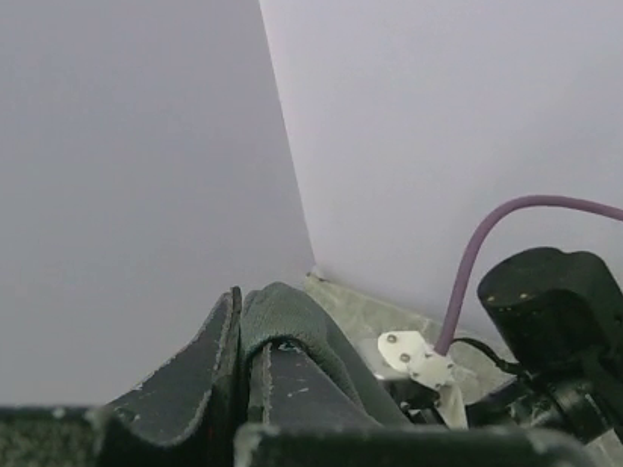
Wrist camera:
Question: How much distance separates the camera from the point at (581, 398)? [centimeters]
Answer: Maybe 35cm.

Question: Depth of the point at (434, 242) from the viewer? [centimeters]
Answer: Approximately 80cm.

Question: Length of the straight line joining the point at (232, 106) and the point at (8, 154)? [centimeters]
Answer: Somewhere around 29cm.

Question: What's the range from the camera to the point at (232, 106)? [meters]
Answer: Somewhere near 0.74m.

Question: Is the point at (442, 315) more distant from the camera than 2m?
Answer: no

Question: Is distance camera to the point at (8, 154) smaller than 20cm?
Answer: no

